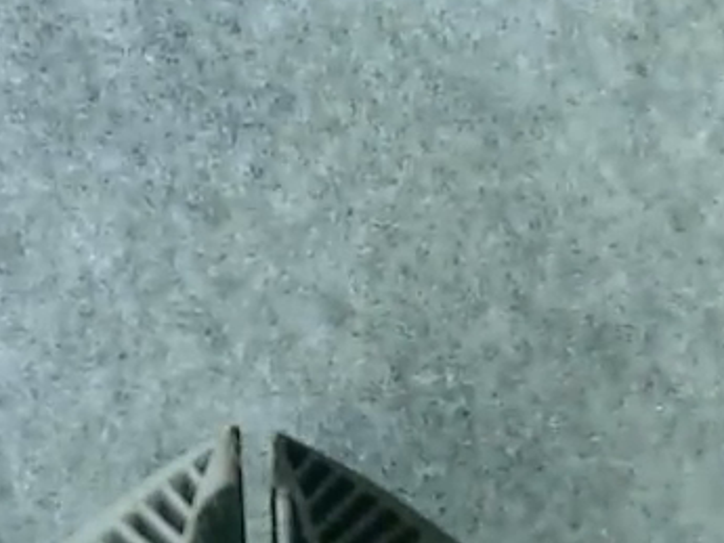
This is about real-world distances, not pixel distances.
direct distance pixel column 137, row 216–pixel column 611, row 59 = 10.5 cm.
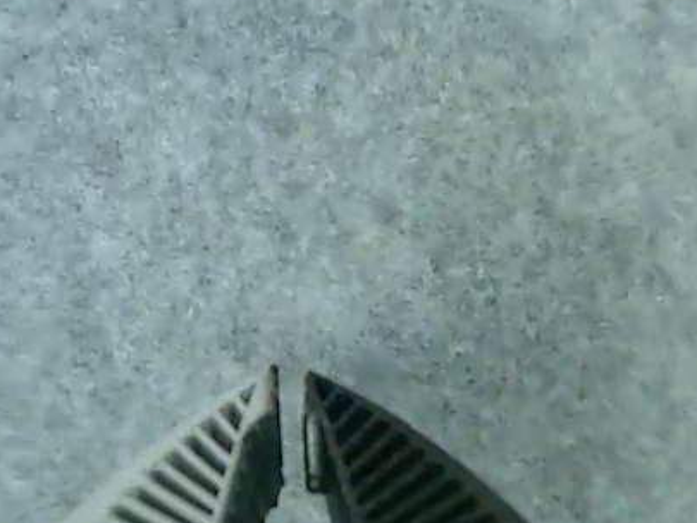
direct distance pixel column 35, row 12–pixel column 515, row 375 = 13.7 cm.
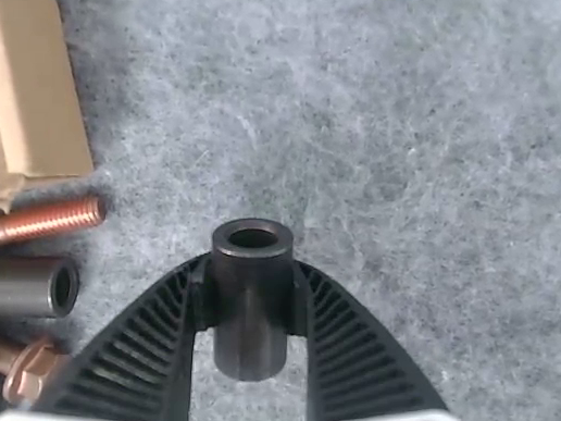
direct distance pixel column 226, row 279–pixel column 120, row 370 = 3.2 cm.
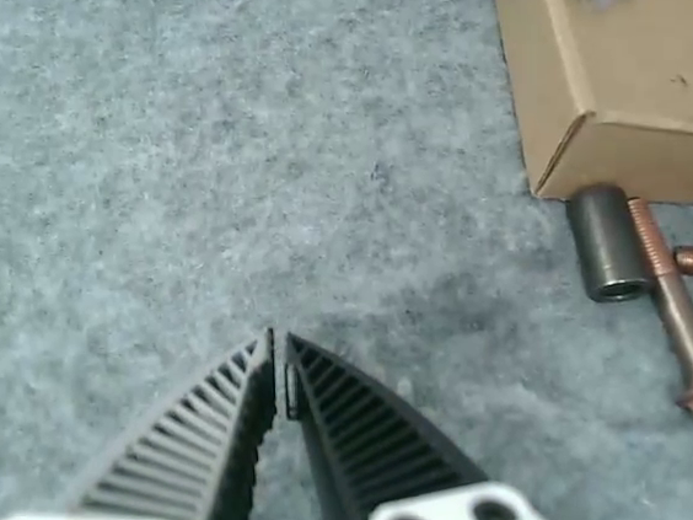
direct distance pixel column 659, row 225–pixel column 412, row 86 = 9.8 cm.
